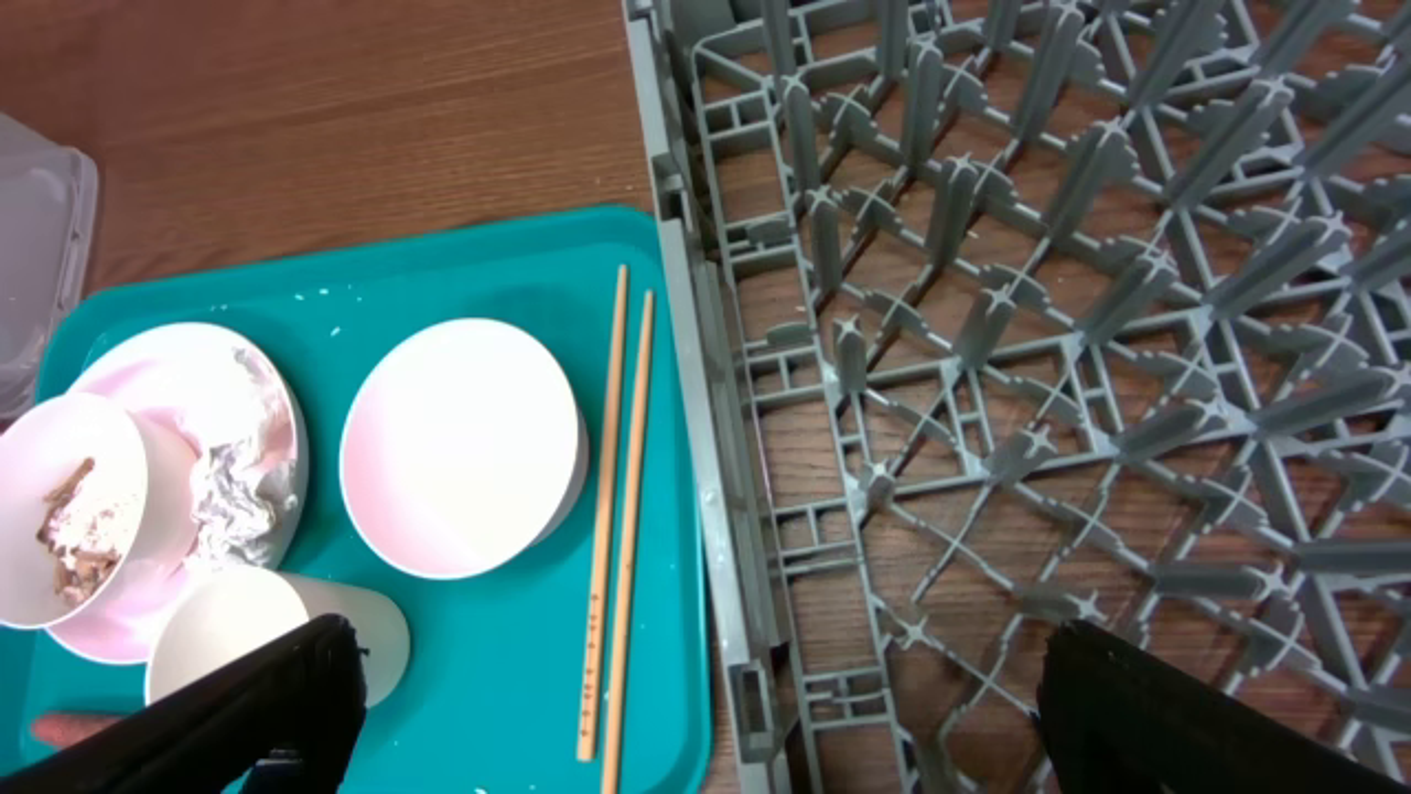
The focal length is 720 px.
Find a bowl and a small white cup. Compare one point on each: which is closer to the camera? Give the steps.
Bowl: pixel (464, 455), depth ≈ 36.6 cm
Small white cup: pixel (76, 428), depth ≈ 40.5 cm
Comparison: 36.6 < 40.5
Answer: bowl
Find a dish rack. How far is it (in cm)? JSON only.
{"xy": [1037, 212], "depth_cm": 32.5}
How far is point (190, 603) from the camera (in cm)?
29.5
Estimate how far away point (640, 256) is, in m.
0.383
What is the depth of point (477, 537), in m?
0.347
